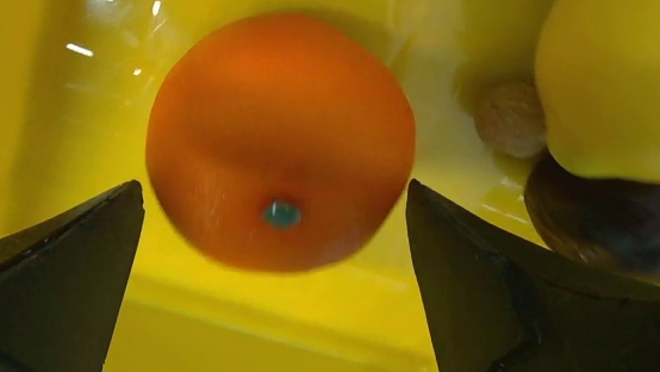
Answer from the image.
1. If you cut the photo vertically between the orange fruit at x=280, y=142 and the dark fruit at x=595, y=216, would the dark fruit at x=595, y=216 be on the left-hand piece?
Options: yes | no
no
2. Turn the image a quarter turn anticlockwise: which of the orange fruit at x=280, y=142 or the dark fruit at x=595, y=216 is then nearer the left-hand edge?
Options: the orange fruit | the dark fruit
the orange fruit
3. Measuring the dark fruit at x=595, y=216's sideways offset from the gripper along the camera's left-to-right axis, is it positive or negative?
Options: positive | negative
positive
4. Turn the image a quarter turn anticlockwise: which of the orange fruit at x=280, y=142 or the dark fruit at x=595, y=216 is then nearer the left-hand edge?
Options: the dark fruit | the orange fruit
the orange fruit
